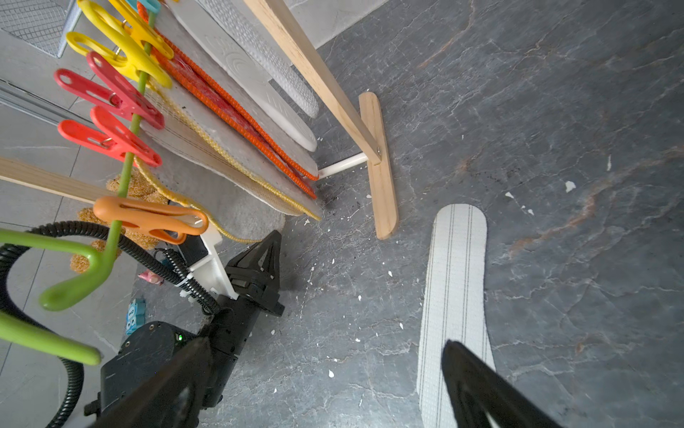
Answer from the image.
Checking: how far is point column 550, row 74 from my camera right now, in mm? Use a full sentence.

Seen from the camera, point column 550, row 74 lies at a depth of 269 millimetres.

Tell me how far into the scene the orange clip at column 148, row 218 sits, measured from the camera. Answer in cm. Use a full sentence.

The range from the camera to the orange clip at column 148, row 218 is 14.7 centimetres.

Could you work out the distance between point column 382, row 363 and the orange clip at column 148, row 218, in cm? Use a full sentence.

The distance of point column 382, row 363 from the orange clip at column 148, row 218 is about 27.2 centimetres.

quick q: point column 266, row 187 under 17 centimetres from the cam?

no

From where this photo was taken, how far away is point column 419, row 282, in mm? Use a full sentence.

In camera coordinates, point column 419, row 282 has a depth of 284 millimetres.

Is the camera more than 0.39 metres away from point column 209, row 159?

no

